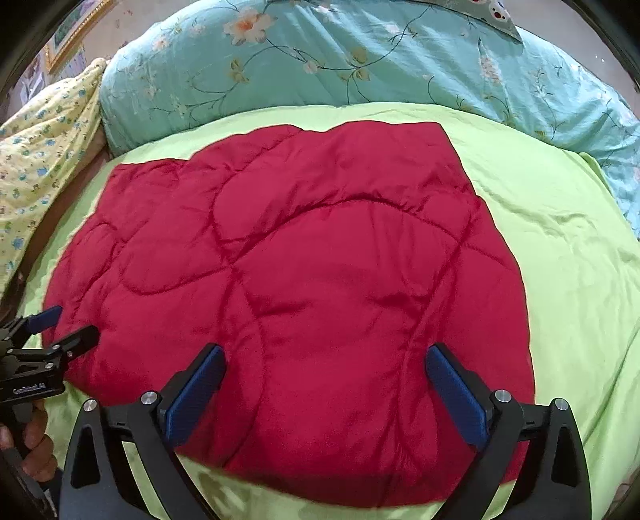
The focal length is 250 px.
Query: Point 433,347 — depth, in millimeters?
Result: 98 mm.
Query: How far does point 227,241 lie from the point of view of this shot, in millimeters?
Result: 141 mm.
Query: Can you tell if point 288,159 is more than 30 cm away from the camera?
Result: No.
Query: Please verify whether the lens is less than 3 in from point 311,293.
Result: No.
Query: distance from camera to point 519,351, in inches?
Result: 3.6 in.
